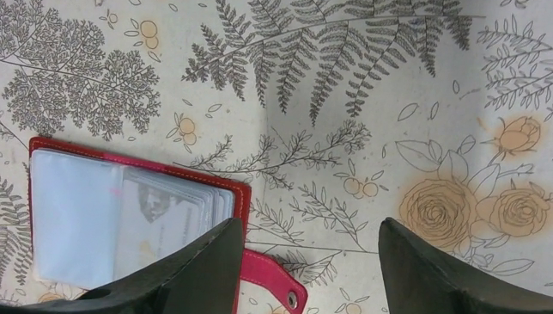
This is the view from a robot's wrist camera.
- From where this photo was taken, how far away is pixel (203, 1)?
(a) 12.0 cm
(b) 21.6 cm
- (b)
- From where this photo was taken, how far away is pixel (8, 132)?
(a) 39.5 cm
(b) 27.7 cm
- (b)
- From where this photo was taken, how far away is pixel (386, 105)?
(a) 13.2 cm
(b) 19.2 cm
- (b)
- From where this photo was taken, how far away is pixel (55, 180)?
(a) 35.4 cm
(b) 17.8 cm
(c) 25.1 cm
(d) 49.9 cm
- (c)
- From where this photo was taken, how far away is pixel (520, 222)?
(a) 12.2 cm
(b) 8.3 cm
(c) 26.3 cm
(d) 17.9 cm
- (d)
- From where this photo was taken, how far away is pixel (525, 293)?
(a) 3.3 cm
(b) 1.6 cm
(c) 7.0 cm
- (c)
